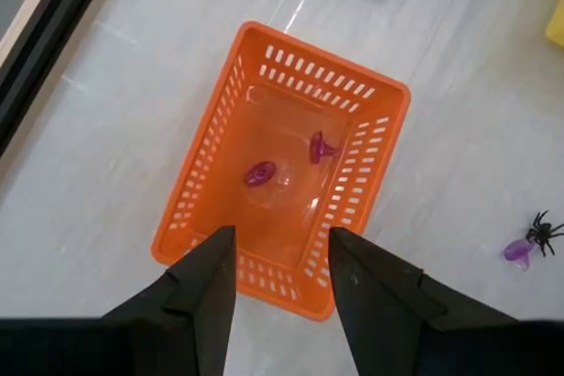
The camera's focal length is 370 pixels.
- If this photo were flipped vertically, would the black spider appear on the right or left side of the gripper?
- Right.
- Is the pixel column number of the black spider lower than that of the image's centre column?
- No.
